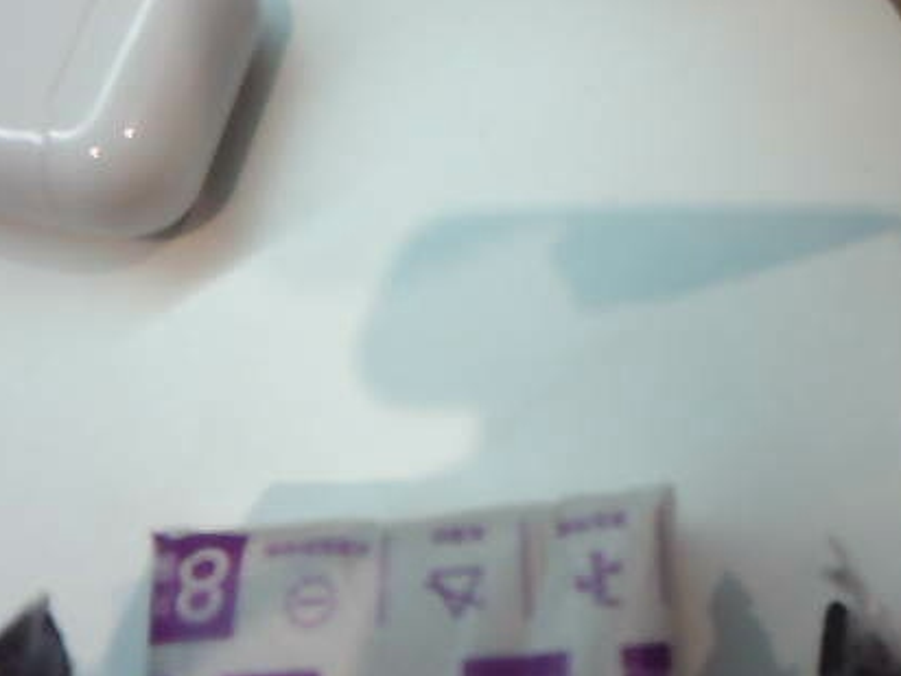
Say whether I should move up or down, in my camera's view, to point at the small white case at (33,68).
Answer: up
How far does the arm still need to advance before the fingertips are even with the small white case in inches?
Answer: roughly 2.1 inches
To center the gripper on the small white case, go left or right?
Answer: left
